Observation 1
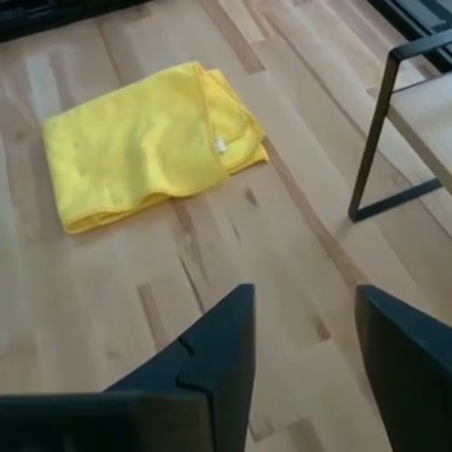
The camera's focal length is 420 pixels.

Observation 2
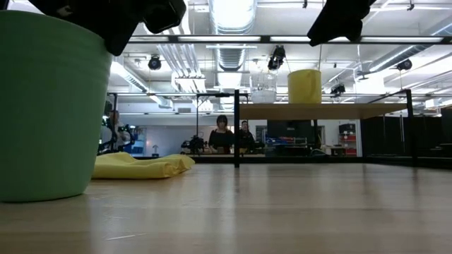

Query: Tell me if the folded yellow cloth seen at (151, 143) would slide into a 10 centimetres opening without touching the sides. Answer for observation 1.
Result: nope
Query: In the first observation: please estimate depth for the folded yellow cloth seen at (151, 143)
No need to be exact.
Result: 43 centimetres
